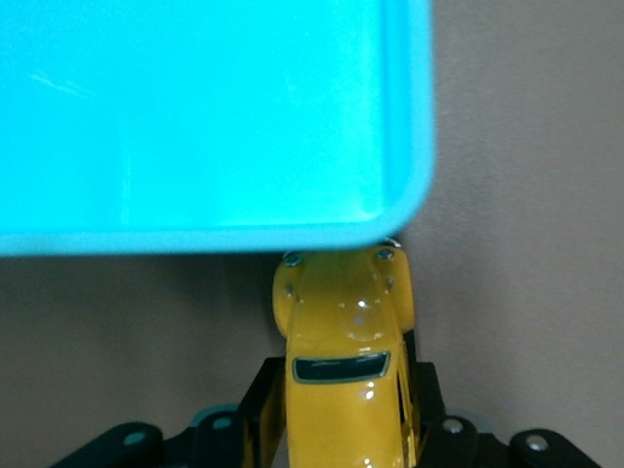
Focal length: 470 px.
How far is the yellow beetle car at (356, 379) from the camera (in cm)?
13.8
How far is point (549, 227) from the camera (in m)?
0.180
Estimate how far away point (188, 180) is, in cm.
18.2
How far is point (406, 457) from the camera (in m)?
0.138
